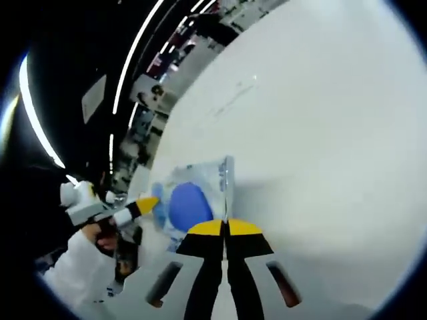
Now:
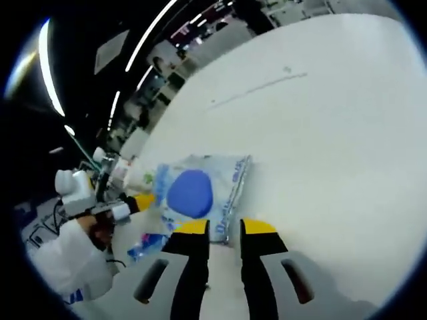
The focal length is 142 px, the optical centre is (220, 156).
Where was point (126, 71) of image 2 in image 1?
[114, 113]
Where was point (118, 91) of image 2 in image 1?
[111, 134]
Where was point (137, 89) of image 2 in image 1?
[129, 127]
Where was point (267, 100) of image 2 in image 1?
[228, 118]
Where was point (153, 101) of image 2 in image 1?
[147, 136]
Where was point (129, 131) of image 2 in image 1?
[132, 169]
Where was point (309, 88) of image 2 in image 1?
[257, 96]
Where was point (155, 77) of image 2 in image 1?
[143, 112]
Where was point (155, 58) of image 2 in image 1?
[138, 94]
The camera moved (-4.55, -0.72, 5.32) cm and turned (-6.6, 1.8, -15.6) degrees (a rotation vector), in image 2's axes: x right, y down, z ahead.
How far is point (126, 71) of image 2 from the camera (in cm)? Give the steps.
Match in image 1: (114, 113)
Lens distortion: too large to triangulate
Depth by eye ≈ 293.2 cm
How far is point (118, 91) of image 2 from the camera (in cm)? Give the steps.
Match in image 1: (111, 134)
Lens distortion: too large to triangulate
Depth by eye ≈ 318.2 cm
